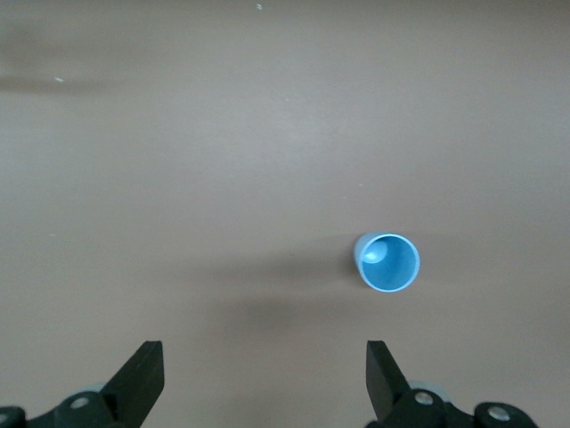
### Am I to the right of the blue cup, meaning I should slide left?
(1) Yes
(2) No
(2)

### how far do the fingers have to go forward to get to the blue cup
(1) 1.047 m
(2) 0.631 m
(3) 0.380 m
(4) 0.229 m
(3)

